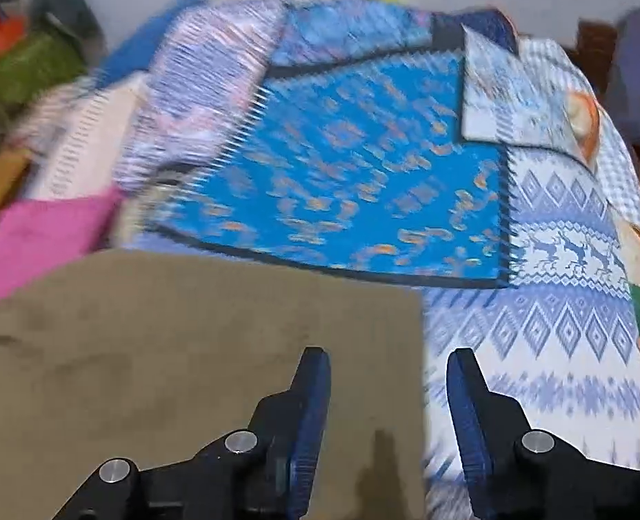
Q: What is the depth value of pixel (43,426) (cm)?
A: 19
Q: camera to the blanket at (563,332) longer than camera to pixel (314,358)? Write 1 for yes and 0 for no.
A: 1
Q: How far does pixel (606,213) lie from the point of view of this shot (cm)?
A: 25
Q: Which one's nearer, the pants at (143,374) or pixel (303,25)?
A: pants at (143,374)
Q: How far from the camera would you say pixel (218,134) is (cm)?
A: 44
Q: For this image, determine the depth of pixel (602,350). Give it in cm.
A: 19
